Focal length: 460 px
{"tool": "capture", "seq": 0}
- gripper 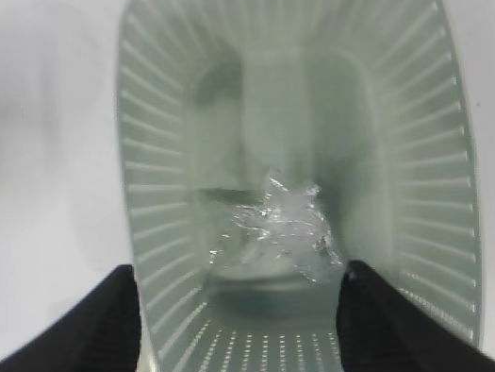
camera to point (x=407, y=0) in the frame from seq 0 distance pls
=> 11.0 inches.
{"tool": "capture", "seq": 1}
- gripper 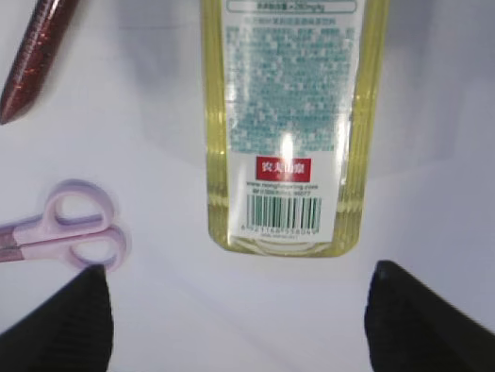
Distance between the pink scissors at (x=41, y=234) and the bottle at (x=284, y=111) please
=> 6.5 inches.
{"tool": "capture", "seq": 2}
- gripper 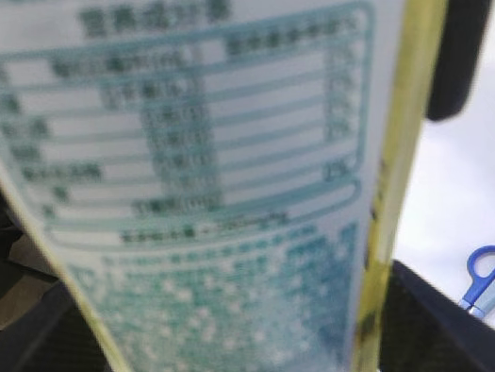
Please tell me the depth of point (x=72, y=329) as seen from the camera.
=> 3.8 inches.
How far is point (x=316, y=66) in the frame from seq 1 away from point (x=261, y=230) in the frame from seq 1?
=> 2.3 inches.
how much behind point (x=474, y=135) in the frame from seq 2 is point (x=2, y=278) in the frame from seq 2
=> 48.5 inches.
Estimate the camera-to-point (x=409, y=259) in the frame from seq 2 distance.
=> 16.4 inches.
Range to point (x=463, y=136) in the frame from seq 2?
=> 18.7 inches.
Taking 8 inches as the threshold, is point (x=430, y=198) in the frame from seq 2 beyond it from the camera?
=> Yep.
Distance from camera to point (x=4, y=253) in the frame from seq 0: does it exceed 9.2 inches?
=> Yep.
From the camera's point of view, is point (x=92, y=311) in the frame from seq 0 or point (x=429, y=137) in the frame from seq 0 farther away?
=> Point (x=429, y=137) in the frame from seq 0.
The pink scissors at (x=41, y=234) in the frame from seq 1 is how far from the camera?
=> 9.7 inches.
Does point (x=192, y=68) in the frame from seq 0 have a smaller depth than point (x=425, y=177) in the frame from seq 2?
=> Yep.
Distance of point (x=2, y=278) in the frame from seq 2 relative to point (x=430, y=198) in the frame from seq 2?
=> 66.2 inches.
